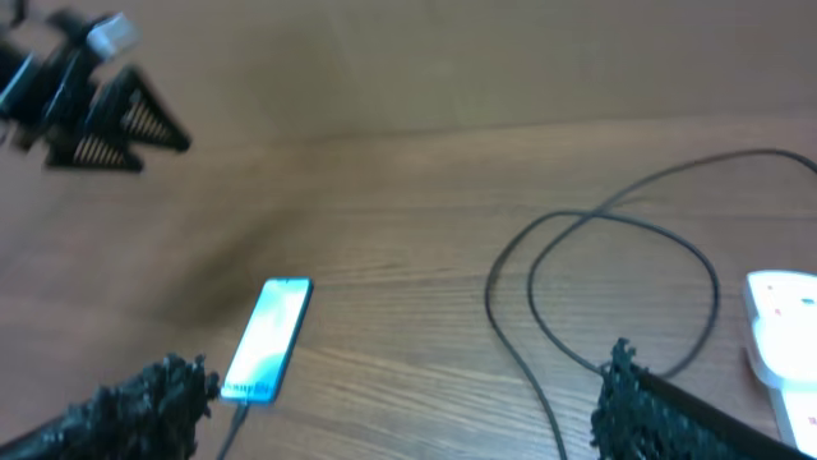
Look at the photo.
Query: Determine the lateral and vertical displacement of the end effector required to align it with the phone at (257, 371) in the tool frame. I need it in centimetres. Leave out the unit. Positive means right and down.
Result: [-18, 28]
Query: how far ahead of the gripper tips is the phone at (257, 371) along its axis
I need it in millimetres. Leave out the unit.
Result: 299
